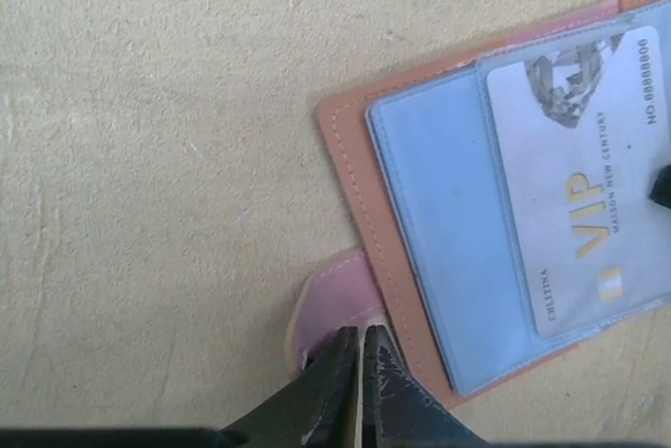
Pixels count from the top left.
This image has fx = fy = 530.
Operator: With sorted(objs, key=lambda o: -o.x), would the pale VIP card near (581, 110) appear before or after a detection at the image's centre column?
[1] before [2] after
Robot: 1
Operator: If a hook dragged the pale VIP card near (581, 110) horizontally until it lined up with the picture's centre, would it move right or left?
[1] right [2] left
Robot: 2
Operator: Splitting the image down the middle, would the left piece hold less or more of the card holder near (440, 160) than the right piece?
[1] more [2] less
Robot: 2
